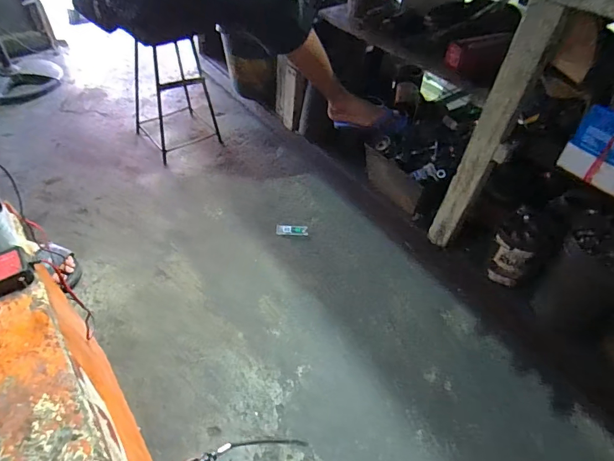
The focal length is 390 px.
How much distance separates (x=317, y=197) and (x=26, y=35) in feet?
5.915

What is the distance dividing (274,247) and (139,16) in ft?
2.630

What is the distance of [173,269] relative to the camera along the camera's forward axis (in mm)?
1150

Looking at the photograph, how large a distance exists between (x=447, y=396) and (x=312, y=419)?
0.331 m

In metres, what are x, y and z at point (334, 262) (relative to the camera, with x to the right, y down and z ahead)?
(0.082, 0.098, 1.205)

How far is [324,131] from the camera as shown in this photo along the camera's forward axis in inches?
58.38

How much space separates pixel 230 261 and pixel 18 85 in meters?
1.510

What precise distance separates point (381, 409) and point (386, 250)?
0.481 meters

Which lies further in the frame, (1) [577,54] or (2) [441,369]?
(2) [441,369]

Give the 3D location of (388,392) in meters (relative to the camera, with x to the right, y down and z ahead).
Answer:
(0.195, 0.388, 0.949)

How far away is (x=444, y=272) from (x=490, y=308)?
15.7cm

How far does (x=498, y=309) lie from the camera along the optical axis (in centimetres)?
108.9

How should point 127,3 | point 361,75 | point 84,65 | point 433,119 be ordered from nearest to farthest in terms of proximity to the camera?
point 127,3 → point 433,119 → point 361,75 → point 84,65

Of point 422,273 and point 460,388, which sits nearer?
point 460,388

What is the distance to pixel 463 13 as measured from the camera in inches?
47.49

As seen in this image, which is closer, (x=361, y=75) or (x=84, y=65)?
(x=361, y=75)

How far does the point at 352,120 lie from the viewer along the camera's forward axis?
4.486 ft

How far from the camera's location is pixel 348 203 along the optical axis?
1.384 metres

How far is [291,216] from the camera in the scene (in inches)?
53.22

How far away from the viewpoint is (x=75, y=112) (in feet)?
5.708

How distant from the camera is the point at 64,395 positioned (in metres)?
0.441

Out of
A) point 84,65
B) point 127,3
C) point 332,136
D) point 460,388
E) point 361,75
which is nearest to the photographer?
point 460,388

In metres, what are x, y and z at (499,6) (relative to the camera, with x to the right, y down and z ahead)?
(0.555, -0.647, 1.160)
